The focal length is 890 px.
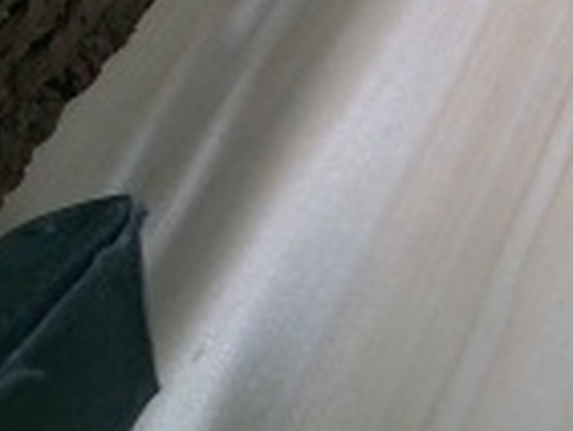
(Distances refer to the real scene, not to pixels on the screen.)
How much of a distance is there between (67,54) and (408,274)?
67mm

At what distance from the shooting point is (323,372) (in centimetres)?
14.9

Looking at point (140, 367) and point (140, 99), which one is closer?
point (140, 367)

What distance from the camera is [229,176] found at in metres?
0.16

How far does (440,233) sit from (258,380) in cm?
4.0

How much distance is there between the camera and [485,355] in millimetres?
150

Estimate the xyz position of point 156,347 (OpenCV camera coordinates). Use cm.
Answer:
(-2.0, 2.1, 15.0)

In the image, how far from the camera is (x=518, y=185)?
15.9cm

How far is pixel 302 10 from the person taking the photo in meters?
0.17

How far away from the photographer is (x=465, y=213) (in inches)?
6.19

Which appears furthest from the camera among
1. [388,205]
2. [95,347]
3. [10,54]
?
[388,205]

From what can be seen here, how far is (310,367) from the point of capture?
0.15 meters

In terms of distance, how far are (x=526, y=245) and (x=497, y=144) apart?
0.02m

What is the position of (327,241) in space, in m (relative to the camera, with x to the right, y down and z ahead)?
(0.008, 0.004, 0.155)

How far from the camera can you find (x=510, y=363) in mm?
149

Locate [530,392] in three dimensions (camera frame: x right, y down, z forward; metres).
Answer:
(0.042, 0.030, 0.148)

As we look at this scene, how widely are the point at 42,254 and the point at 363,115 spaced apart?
3.48 inches

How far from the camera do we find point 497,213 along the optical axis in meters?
0.16

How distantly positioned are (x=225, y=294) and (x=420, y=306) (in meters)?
0.03

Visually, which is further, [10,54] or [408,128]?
[408,128]

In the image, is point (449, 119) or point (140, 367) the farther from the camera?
point (449, 119)

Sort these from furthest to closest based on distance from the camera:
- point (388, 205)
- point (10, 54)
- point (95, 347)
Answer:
point (388, 205)
point (10, 54)
point (95, 347)

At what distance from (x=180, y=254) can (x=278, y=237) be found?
0.02m
